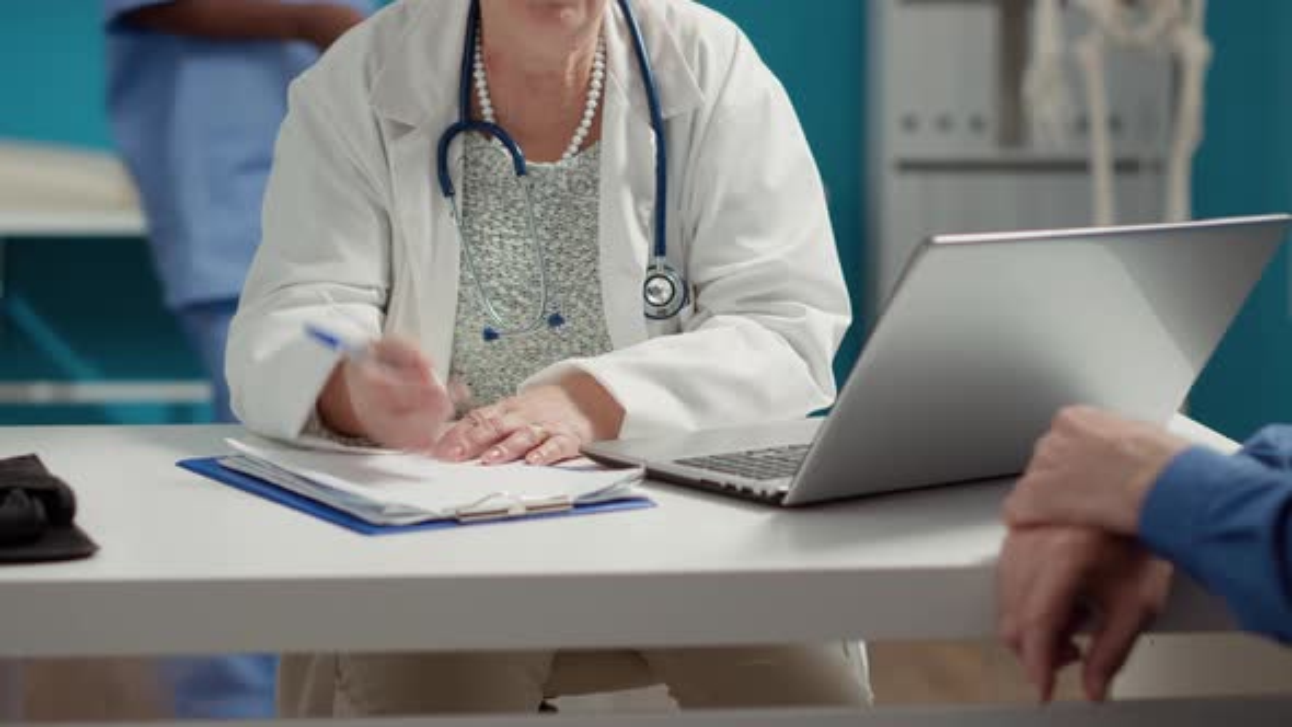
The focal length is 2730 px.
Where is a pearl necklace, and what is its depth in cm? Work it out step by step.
Position in the image: (585, 110)
Opposite edges: (476, 84), (598, 104)
Size in the image = sqrt((598 - 476)^2 + (104 - 84)^2) = 124 px
Real size ≈ 12.9 cm
Depth = focal length * real size / size in the image = 2730 * 12.9 / 124 = 284.0 cm
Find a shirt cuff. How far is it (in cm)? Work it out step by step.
Position in the image: (1185, 502)
Opposite edges: (1152, 550), (1216, 452)
Size in the image = sqrt((1216 - 1152)^2 + (550 - 452)^2) = 117 px
Real size ≈ 8.0 cm
Depth = focal length * real size / size in the image = 2730 * 8.0 / 117 = 186.7 cm
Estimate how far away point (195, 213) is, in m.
3.810
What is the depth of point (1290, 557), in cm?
180.3
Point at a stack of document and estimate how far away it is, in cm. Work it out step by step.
Position in the image: (425, 485)
Opposite edges: (220, 463), (631, 498)
Size in the image = sqrt((631 - 220)^2 + (498 - 463)^2) = 412 px
Real size ≈ 32.6 cm
Depth = focal length * real size / size in the image = 2730 * 32.6 / 412 = 216.0 cm
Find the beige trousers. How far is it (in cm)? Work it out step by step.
Position in the image: (568, 679)
Opposite edges: (279, 684), (866, 675)
Size in the image = sqrt((866 - 279)^2 + (684 - 675)^2) = 587 px
Real size ≈ 53.8 cm
Depth = focal length * real size / size in the image = 2730 * 53.8 / 587 = 250.2 cm
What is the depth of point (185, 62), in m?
3.753
